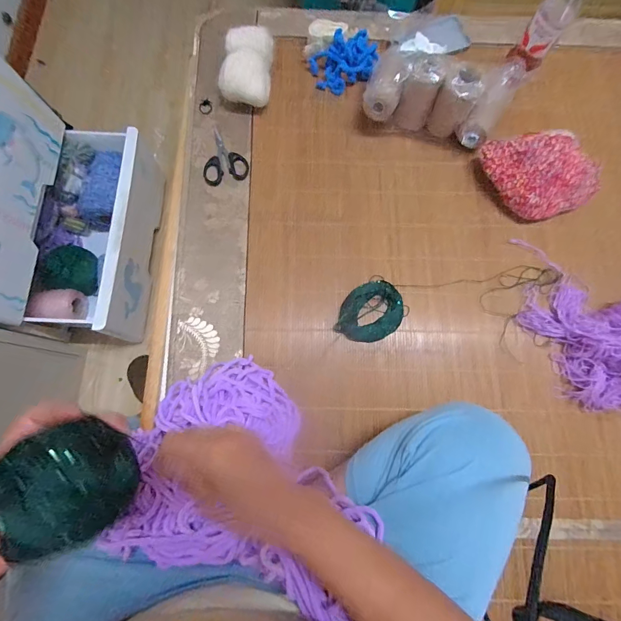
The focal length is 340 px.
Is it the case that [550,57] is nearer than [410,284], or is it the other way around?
[410,284]

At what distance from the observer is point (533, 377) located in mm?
519

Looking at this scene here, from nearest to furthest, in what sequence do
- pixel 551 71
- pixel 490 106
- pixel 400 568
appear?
1. pixel 400 568
2. pixel 490 106
3. pixel 551 71

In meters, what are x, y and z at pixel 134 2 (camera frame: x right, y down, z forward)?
(-0.662, -1.156, 1.277)

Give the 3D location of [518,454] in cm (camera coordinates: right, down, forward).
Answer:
(22.5, 15.6, 36.9)

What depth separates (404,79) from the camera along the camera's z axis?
524mm

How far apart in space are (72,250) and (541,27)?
122.2cm

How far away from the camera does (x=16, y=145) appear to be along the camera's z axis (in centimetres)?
79.8

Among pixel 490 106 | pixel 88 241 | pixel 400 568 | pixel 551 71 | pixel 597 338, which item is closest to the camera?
pixel 400 568

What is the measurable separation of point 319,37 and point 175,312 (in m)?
0.560

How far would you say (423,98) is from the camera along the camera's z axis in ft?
1.807

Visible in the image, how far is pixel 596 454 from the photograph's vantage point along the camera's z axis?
1.600 feet

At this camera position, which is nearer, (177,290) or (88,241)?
(177,290)

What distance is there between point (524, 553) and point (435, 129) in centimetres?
66.2

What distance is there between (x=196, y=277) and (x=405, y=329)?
1.137 ft

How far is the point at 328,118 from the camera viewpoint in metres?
0.627

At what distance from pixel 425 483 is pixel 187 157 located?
2.010ft

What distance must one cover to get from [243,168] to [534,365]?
0.576 metres

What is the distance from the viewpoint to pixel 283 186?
58.8 cm

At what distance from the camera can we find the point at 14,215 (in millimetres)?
791

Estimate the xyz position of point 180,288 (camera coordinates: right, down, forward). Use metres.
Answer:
(-0.211, -0.036, 0.552)

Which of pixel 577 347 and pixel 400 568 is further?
pixel 577 347

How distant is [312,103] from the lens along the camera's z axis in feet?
2.088
